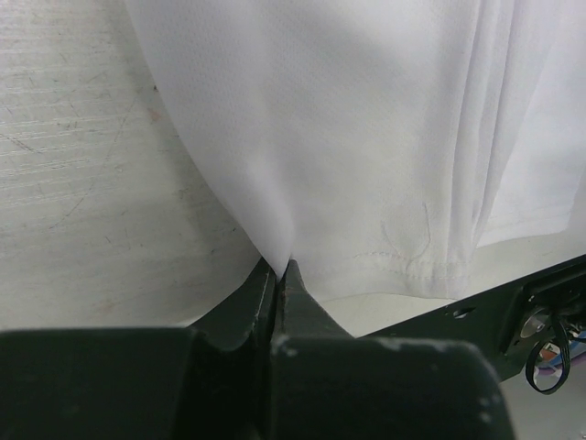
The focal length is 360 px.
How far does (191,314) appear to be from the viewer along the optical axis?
0.475 feet

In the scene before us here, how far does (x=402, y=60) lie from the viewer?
5.18 inches

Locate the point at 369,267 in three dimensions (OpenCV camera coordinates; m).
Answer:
(0.039, 0.021, 0.177)

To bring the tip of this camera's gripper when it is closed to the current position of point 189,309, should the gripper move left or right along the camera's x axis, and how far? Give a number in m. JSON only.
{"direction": "left", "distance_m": 0.035}

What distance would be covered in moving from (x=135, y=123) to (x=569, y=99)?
0.210 metres

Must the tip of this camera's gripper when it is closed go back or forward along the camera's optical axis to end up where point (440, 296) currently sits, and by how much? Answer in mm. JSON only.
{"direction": "forward", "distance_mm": 45}

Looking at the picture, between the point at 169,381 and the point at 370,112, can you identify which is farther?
the point at 370,112

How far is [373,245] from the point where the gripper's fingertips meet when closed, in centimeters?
5.1

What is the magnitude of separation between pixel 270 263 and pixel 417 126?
3.30 inches

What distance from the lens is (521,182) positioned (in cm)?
20.1

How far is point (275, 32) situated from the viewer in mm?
110

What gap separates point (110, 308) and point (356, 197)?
10.6 centimetres

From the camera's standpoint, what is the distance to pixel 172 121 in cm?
10.7

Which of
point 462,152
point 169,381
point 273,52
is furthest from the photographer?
point 462,152

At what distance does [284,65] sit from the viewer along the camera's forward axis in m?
0.116

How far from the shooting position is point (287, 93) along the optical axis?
0.397 feet

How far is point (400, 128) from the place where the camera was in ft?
0.486

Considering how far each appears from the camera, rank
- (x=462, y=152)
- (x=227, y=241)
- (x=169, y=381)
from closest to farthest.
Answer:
(x=169, y=381)
(x=227, y=241)
(x=462, y=152)

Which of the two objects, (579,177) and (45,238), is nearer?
(45,238)

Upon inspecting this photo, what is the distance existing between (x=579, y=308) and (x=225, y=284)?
29.6cm

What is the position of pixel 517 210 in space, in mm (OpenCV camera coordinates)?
(133, -8, 209)

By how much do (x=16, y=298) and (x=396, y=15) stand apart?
15.6cm

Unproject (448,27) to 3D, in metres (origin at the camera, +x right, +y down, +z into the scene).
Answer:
(0.059, -0.073, 0.133)

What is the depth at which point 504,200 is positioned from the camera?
20.1cm

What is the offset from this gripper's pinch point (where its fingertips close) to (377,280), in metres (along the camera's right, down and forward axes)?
(0.049, 0.012, 0.032)

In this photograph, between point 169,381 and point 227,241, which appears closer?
point 169,381

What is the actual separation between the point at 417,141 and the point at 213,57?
0.092 m
